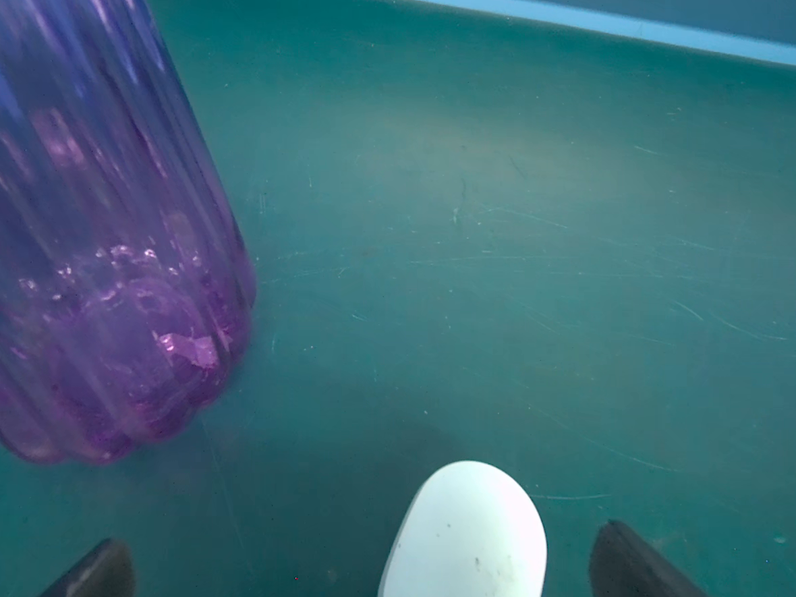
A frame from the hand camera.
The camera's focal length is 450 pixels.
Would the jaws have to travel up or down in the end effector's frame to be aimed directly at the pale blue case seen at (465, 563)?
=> down
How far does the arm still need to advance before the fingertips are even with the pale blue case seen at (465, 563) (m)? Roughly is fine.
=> 0.02 m
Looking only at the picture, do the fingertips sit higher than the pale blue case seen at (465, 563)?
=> yes
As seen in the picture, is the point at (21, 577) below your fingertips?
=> yes
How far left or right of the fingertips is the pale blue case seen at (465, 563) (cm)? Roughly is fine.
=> right: 3 cm
